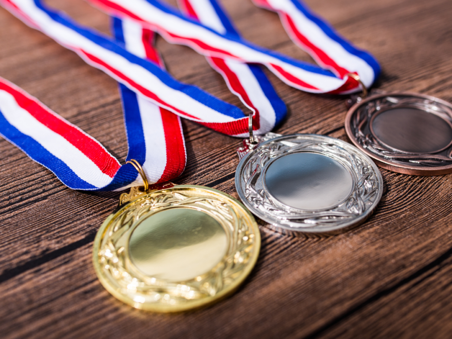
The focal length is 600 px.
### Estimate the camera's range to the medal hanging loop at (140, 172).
about 18.7cm

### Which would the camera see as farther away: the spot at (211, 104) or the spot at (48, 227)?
the spot at (211, 104)

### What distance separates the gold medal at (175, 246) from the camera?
about 17.0cm

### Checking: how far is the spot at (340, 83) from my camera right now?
about 22.7cm

